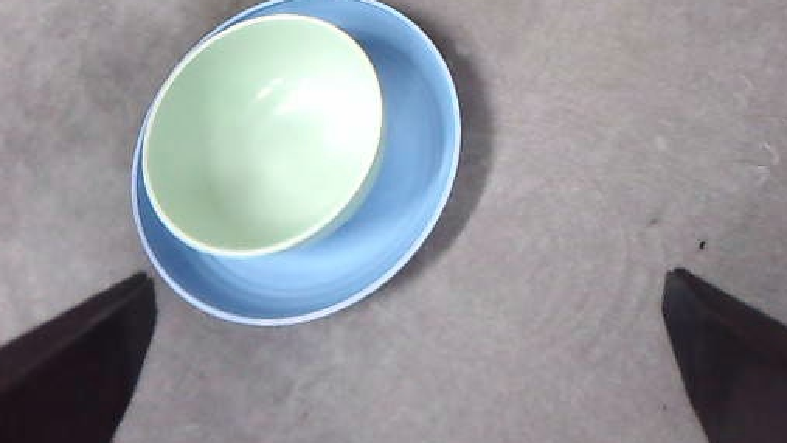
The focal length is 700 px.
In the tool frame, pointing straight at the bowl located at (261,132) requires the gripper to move down.
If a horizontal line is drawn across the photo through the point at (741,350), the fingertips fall above it.
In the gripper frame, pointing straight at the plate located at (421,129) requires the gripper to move down.
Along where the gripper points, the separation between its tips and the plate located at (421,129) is 26.8 centimetres.
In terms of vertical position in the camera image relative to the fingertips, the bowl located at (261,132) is further up.
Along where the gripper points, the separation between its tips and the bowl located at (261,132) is 28.7 centimetres.
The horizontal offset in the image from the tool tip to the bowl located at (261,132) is 9.0 centimetres left.
